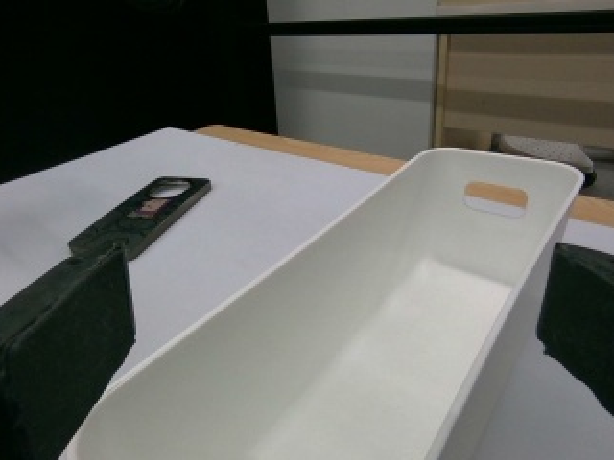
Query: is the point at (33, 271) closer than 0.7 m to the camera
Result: Yes.
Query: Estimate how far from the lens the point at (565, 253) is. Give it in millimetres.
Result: 73 mm.
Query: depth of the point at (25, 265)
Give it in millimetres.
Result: 390 mm.
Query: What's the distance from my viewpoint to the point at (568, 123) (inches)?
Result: 51 in.
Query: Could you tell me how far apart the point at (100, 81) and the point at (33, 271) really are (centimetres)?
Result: 97 cm.
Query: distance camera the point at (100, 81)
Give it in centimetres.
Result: 117 cm.
